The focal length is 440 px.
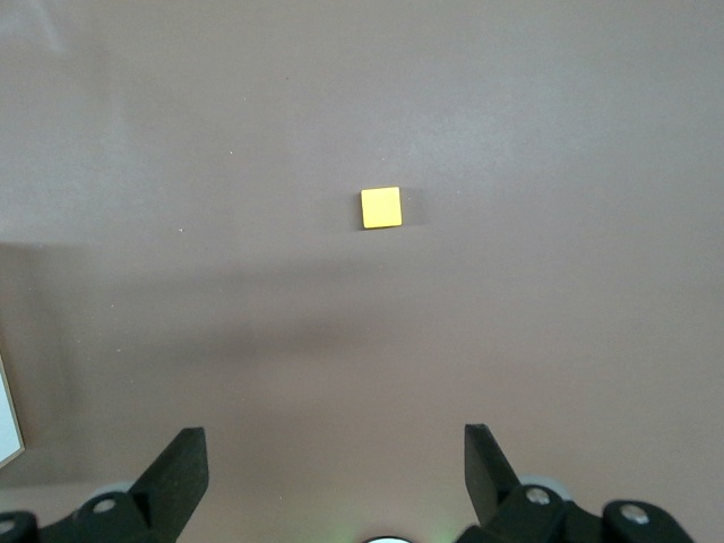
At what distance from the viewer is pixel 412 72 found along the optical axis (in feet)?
1.925

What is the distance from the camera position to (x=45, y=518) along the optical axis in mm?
740

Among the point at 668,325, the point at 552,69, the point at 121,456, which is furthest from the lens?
the point at 121,456

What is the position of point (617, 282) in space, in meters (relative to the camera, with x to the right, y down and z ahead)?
(0.361, 0.013, 0.623)

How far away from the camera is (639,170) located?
59.3cm

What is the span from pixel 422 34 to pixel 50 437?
0.846m

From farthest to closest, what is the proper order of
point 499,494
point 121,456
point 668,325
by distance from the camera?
1. point 121,456
2. point 668,325
3. point 499,494

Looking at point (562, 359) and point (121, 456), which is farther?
point (121, 456)

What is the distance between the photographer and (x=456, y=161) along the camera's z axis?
0.605 metres

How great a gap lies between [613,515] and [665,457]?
2.421 ft

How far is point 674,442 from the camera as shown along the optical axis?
0.661 metres

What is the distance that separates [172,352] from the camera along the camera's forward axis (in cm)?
67.7

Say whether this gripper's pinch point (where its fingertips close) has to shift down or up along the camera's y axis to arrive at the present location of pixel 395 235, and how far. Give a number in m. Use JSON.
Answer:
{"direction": "up", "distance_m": 0.113}

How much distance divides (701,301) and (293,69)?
66.2 cm

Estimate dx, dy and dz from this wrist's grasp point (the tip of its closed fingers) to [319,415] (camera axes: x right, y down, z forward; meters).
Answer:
(-0.060, 0.163, 0.519)

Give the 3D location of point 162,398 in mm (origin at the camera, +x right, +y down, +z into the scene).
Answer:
(-322, 200, 692)

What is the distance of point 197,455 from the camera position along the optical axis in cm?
14.2

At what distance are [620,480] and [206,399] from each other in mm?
661

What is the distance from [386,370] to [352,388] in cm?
6.0

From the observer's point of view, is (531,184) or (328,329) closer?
(531,184)

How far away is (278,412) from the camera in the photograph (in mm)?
686

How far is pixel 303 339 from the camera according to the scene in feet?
2.173

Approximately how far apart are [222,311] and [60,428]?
13.67 inches

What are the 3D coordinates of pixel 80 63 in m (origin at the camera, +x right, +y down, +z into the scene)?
(-0.397, -0.293, 0.606)

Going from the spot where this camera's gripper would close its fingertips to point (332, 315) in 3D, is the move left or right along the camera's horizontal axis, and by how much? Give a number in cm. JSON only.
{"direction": "left", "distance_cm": 3.8}

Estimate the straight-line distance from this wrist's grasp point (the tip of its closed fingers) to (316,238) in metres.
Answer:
0.487

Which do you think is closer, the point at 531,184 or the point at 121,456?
the point at 531,184
